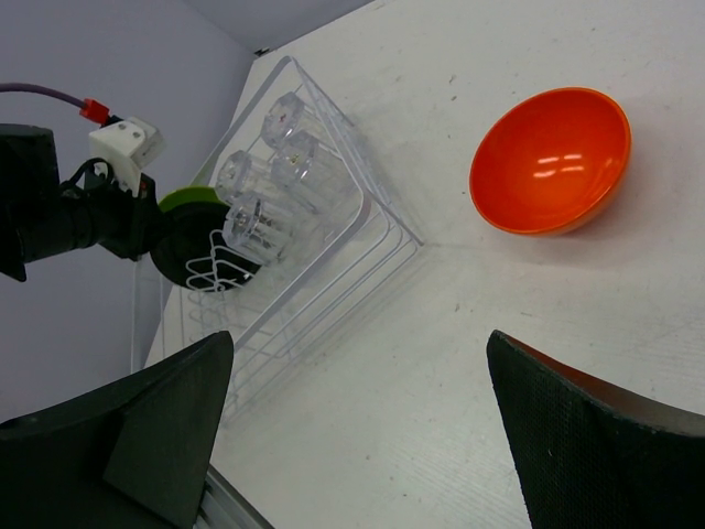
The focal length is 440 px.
gripper lateral delta to the bowl seen at [549, 164] (inches; use signs: + is right): +6
the dish rack seen at [338, 272] offset left or right of the fingertips (inches; use signs: + is right): -1
the bowl seen at [549, 164] offset from the gripper tips along pointing direction (inches): 8
